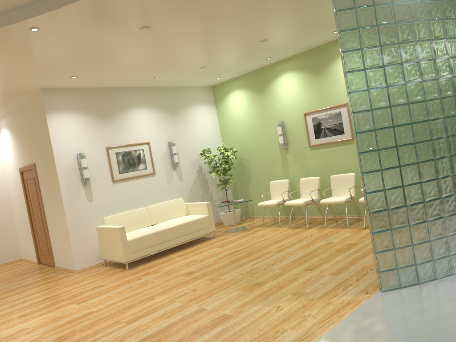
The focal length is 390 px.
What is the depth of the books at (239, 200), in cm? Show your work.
Endpoints: (229, 202), (247, 199)
Actual size ≈ 38.6 cm
Size in the image = sqrt((247 - 229)^2 + (202 - 199)^2) = 18 px
Depth = focal length * actual size / size in the image = 390 * 38.6 / 18 = 836.3 cm
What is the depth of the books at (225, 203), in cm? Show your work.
Endpoints: (216, 205), (232, 201)
Actual size ≈ 34.9 cm
Size in the image = sqrt((232 - 216)^2 + (205 - 201)^2) = 16 px
Depth = focal length * actual size / size in the image = 390 * 34.9 / 16 = 850.7 cm
